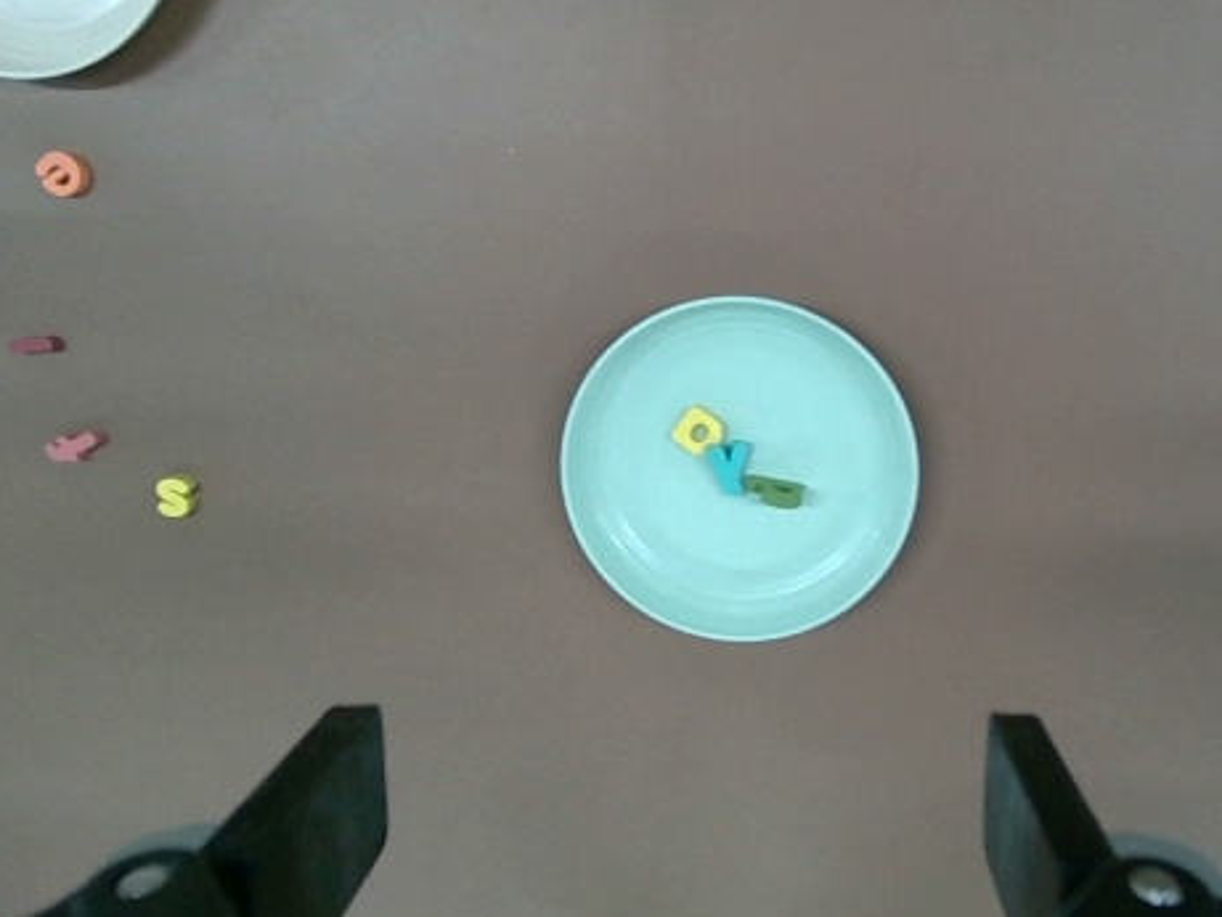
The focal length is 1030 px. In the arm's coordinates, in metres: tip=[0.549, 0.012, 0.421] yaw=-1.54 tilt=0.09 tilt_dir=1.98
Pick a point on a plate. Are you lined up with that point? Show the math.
Plate: at (722, 568)
Where the gripper would land: (798, 357)
Offset right in the image ~ -0.046 m
Offset up in the image ~ -0.127 m
Image right, in the arm's axes = (cos(yaw), sin(yaw)) = (cos(-1.54), sin(-1.54)) = (0.031, -1.000)
Image up, in the arm's axes = (-sin(yaw), cos(yaw)) = (1.000, 0.031)
Move = offset right * image right + offset up * image up = -0.046 * (0.031, -1.000) + (-0.127) * (1.000, 0.031) = (-0.128, 0.042) m
Goal = tip + move = (0.549, 0.012) + (-0.128, 0.042) = (0.421, 0.054) m
Distance to move = sqrt((-0.128)**2 + 0.042**2) = 0.135 m
Lined up (within 0.02 m)? 0.135 >= 0.02, so no
